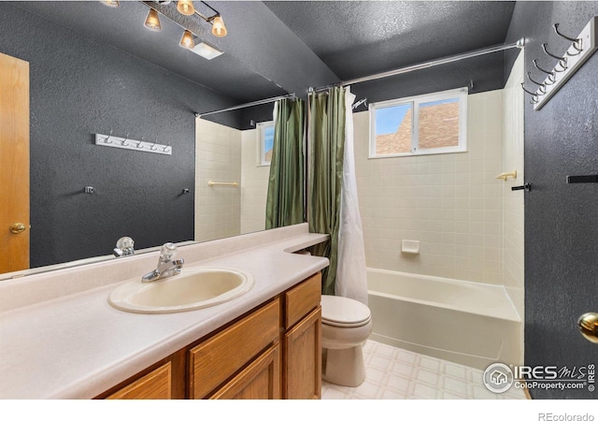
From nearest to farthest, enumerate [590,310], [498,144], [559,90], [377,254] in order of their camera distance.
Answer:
1. [590,310]
2. [559,90]
3. [498,144]
4. [377,254]

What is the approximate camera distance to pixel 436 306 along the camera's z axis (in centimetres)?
194

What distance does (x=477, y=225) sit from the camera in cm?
239

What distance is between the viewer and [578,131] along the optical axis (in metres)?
0.94

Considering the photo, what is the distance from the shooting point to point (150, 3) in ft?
4.03

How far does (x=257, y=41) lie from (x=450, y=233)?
2319mm

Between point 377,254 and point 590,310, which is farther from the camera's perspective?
point 377,254

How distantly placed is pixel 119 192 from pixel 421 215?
97.3 inches

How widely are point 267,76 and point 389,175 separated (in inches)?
60.3

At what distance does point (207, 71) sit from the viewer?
1514 mm

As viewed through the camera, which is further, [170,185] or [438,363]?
[438,363]

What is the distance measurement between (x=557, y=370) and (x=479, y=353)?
0.75m

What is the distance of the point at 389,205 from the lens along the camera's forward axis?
2.76 m

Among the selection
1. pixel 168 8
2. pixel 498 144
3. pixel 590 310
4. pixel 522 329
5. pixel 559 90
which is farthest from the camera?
pixel 498 144

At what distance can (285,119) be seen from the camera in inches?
84.7

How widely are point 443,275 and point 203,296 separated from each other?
89.7 inches

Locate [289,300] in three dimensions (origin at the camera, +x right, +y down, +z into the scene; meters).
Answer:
(-0.04, 0.38, 1.12)

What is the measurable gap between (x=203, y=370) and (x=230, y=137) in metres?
1.31

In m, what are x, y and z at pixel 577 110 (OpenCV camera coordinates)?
(0.99, -0.35, 0.94)

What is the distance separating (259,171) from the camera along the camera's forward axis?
1937 mm

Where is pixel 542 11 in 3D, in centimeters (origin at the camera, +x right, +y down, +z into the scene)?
(119, -97, 130)

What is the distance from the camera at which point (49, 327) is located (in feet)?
2.27

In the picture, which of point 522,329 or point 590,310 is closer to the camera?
point 590,310
